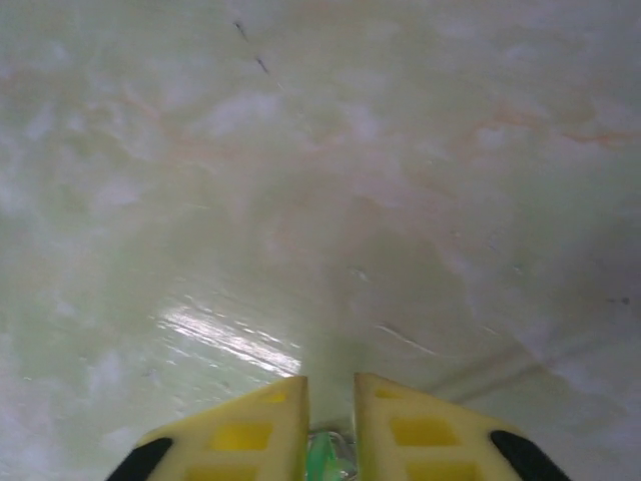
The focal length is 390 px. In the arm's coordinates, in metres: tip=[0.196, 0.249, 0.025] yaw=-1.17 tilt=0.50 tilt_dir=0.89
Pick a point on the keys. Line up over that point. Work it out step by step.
Keys: pixel (323, 463)
Spot straight below the gripper: (343, 374)
Gap right in the picture ~ -0.006 m
Gap up in the picture ~ -0.024 m
Picture right, in the arm's axes = (cos(yaw), sin(yaw)) = (cos(-1.17), sin(-1.17)) = (0.390, -0.921)
Picture up, in the arm's axes = (-sin(yaw), cos(yaw)) = (0.921, 0.390)
Move = gap right * picture right + gap up * picture up = -0.006 * (0.390, -0.921) + (-0.024) * (0.921, 0.390) = (-0.024, -0.004) m
Goal = tip + move = (0.196, 0.249) + (-0.024, -0.004) = (0.172, 0.245) m
Length of the move = sqrt((-0.024)**2 + (-0.004)**2) = 0.024 m
Already lined up (within 0.02 m)? 0.024 >= 0.02, so no
